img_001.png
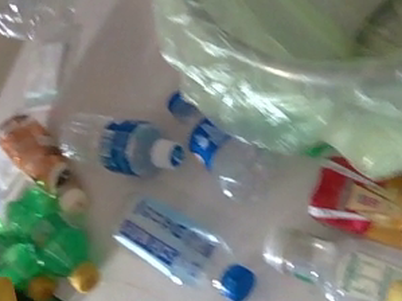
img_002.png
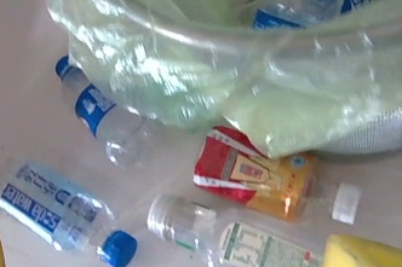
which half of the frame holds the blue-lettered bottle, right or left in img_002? left
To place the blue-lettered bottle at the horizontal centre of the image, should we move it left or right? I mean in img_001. right
